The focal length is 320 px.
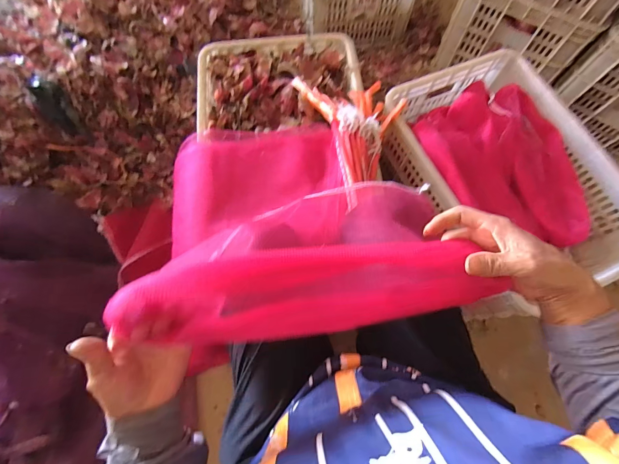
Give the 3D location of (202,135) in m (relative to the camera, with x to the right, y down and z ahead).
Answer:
(-0.222, -0.201, 0.657)

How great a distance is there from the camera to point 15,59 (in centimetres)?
75.2

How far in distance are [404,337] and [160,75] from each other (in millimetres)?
871

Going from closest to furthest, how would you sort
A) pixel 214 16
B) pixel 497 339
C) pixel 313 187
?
pixel 313 187 < pixel 497 339 < pixel 214 16

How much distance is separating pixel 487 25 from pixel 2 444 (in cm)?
147.0

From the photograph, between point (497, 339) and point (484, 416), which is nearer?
point (484, 416)

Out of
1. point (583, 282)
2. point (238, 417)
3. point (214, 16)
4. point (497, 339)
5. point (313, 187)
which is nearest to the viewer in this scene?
point (583, 282)

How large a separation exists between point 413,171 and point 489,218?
0.388 metres

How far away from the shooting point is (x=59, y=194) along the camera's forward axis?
2.263ft

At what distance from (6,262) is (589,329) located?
958mm

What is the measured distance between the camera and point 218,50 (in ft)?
2.478

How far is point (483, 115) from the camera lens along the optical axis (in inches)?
26.07

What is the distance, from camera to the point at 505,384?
79.2 cm

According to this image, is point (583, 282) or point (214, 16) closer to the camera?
point (583, 282)

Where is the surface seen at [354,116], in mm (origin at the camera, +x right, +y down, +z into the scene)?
(88, -226, 615)

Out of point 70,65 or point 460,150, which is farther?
point 70,65

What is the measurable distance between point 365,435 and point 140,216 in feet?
2.343

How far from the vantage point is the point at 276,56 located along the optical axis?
0.766m

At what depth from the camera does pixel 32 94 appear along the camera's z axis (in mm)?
696

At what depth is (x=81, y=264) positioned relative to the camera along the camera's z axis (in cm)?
73.1

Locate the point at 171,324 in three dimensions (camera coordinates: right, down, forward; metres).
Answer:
(-0.138, 0.093, 0.316)

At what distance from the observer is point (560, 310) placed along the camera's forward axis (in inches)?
12.56

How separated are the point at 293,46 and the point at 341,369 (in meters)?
0.721
